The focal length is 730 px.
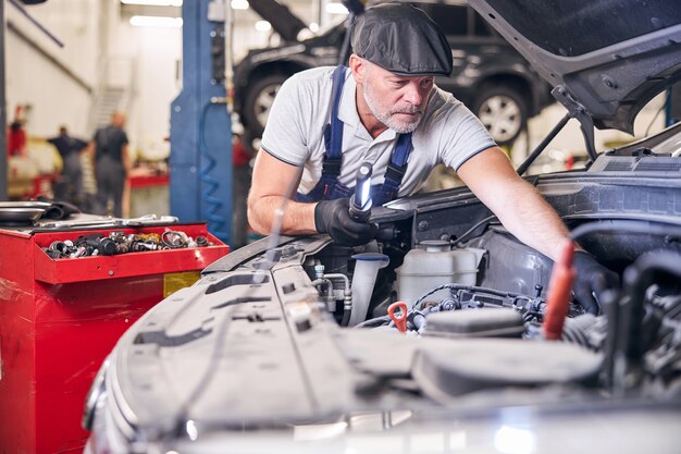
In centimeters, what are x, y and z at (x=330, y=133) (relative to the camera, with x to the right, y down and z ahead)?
(-3, -30, 233)

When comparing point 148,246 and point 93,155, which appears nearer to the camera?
point 148,246

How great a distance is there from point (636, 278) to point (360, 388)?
0.38m

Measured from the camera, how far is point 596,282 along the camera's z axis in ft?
5.32

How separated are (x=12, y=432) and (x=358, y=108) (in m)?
1.54

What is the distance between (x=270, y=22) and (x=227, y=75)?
205 cm

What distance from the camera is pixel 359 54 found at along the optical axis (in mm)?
2199

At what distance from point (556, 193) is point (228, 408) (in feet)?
4.78

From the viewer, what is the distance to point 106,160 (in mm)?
8664

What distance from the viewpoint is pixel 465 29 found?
25.2 ft

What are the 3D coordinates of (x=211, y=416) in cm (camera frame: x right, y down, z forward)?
(-15, 22, 86)

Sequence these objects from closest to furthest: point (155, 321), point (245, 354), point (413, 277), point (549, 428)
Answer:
point (549, 428), point (245, 354), point (155, 321), point (413, 277)

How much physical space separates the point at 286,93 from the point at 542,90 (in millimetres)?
6140

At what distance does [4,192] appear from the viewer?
4.16 m

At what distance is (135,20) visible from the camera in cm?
1652

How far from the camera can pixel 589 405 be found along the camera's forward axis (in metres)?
0.85

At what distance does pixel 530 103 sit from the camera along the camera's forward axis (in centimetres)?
802

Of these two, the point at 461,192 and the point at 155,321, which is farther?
the point at 461,192

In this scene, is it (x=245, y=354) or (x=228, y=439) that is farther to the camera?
(x=245, y=354)

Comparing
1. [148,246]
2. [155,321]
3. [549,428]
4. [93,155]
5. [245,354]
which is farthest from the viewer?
[93,155]

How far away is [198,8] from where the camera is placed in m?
4.31

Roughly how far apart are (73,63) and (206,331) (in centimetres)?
1356

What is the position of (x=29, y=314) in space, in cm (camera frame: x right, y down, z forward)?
(-97, 27, 228)
